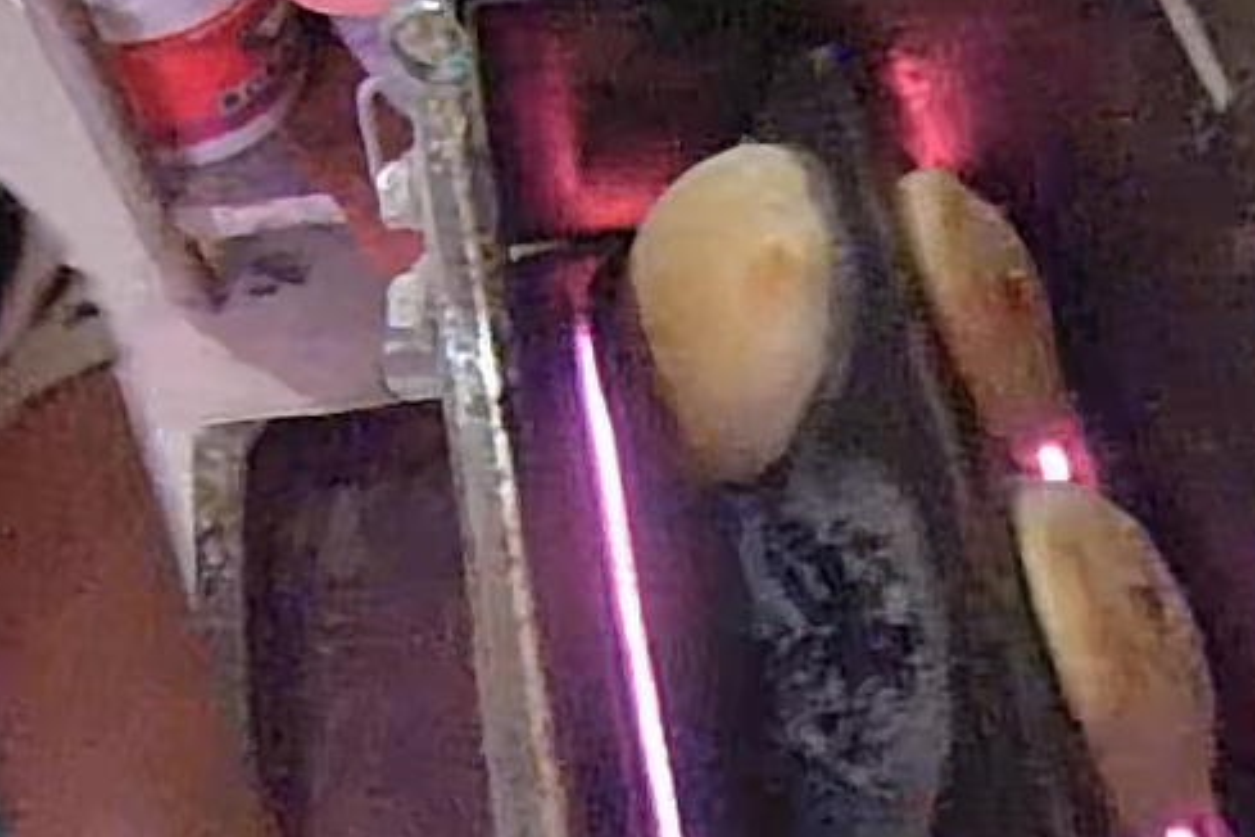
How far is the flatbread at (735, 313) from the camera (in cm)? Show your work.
Edges: (741, 143), (741, 483)
Actual size ≈ 13.7 cm
Apparent size = 483 - 143 = 340 px
Focal length ≈ 1530 px
Distance from the camera = focal length · actual size / apparent size = 1530 · 13.7 / 340 = 61.6 cm
